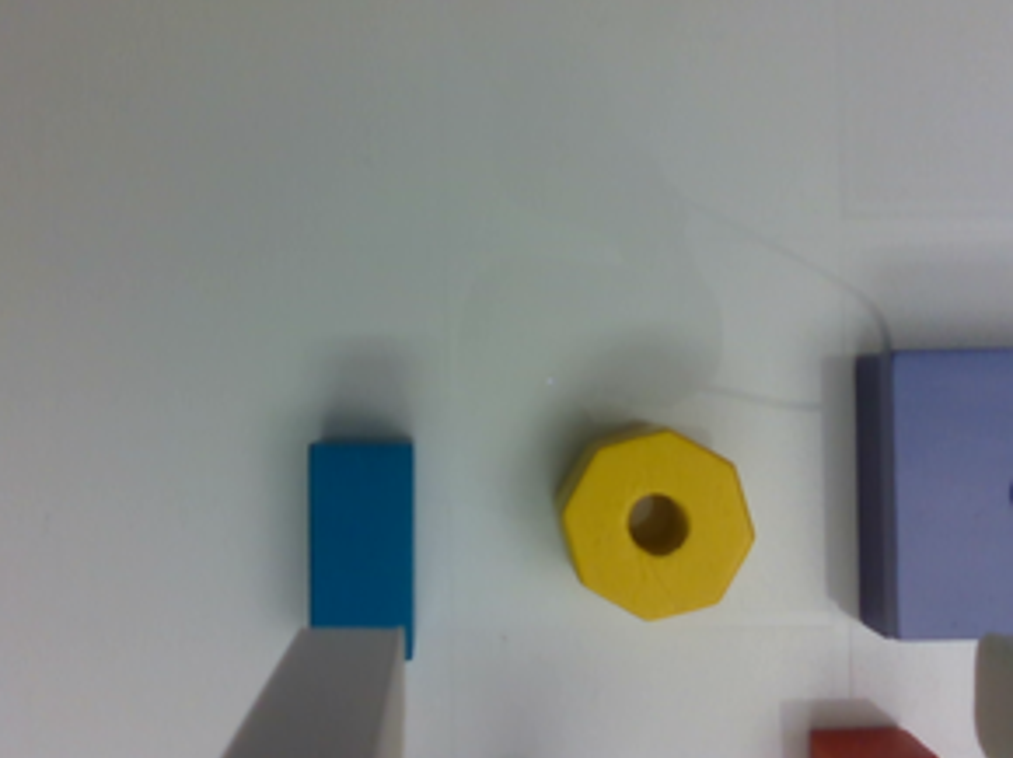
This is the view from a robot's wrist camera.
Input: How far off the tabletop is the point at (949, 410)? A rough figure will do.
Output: 3 cm
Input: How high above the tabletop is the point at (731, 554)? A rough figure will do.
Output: 3 cm
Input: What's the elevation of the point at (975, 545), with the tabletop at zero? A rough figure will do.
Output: 3 cm
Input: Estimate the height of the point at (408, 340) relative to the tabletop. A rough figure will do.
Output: 0 cm
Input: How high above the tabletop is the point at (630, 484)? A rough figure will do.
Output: 3 cm
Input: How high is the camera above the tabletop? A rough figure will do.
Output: 32 cm
